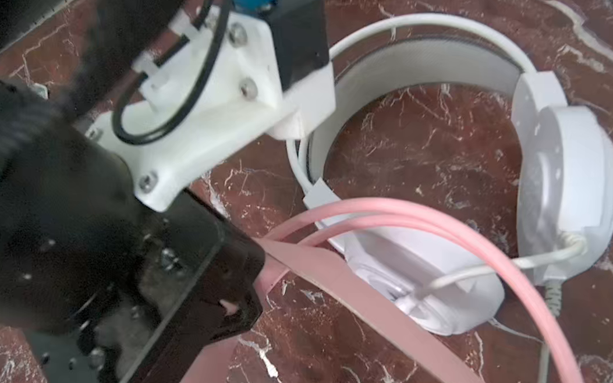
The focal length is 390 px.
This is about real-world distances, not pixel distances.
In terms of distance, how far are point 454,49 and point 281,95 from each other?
0.206 meters

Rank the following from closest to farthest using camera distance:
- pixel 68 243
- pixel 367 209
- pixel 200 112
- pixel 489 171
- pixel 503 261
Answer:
pixel 68 243 → pixel 200 112 → pixel 503 261 → pixel 367 209 → pixel 489 171

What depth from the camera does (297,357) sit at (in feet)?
0.892

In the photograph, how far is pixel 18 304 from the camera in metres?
0.100

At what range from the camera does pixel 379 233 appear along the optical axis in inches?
8.22

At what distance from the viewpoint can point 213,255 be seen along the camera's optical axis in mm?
106

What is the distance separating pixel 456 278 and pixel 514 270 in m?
0.035

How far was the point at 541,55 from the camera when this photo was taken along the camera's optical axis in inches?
13.12

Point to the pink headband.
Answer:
(406, 344)

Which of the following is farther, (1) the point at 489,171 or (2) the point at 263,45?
(1) the point at 489,171

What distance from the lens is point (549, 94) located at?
25.4 centimetres

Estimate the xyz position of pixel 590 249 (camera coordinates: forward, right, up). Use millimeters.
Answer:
(195, 145, -29)

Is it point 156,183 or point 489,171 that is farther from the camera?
point 489,171

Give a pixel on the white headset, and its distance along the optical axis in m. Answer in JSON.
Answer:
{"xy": [563, 170], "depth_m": 0.195}

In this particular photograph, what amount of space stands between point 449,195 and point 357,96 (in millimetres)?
104

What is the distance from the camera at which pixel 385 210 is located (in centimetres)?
18.1

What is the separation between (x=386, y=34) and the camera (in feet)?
1.195

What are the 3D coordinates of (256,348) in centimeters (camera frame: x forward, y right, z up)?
(27.9, -3.7, -10.9)

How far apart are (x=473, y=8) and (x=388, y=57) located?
0.371ft
